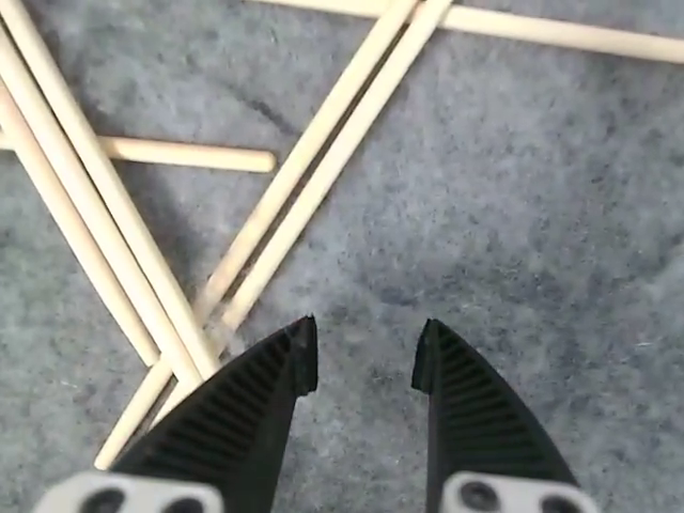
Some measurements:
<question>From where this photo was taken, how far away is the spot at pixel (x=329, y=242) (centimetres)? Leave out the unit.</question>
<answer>13.7</answer>
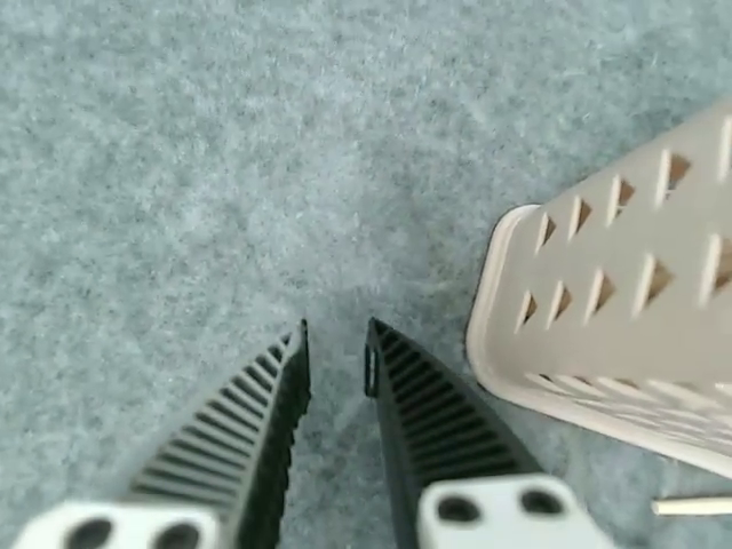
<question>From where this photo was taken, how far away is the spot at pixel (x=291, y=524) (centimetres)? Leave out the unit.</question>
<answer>14.4</answer>
